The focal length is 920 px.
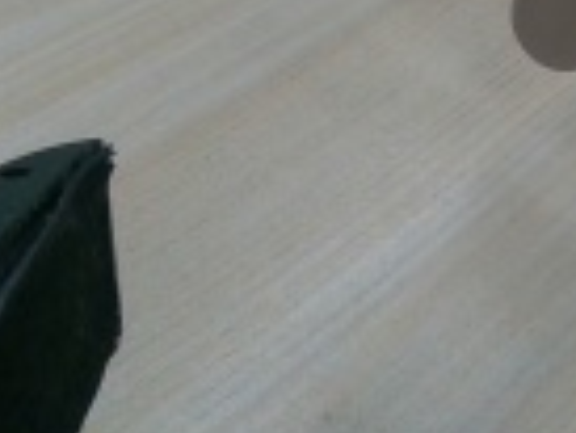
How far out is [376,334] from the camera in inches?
5.92

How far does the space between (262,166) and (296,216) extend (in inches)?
0.51

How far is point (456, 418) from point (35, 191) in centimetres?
8.2

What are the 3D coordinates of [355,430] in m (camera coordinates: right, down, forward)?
(0.011, 0.032, 0.141)

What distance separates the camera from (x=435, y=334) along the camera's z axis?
0.150 metres

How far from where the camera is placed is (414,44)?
18.9 centimetres

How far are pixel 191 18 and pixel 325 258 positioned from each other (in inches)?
2.59

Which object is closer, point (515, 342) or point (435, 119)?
point (515, 342)

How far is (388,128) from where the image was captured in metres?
0.176

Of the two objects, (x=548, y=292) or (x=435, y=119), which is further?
(x=435, y=119)

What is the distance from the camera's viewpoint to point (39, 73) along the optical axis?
0.185 metres

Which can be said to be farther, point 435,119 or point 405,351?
point 435,119

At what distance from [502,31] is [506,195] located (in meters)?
0.044

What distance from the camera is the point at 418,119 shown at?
0.177 meters

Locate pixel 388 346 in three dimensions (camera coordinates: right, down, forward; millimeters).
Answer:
(17, 21, 149)

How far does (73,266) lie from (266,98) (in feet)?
0.323

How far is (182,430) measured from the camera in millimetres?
142

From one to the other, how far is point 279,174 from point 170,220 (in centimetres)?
2.1

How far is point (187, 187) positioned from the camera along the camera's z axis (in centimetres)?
16.8

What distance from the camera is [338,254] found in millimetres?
159

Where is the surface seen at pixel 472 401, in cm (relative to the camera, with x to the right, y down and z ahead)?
(2.9, 2.9, 14.3)
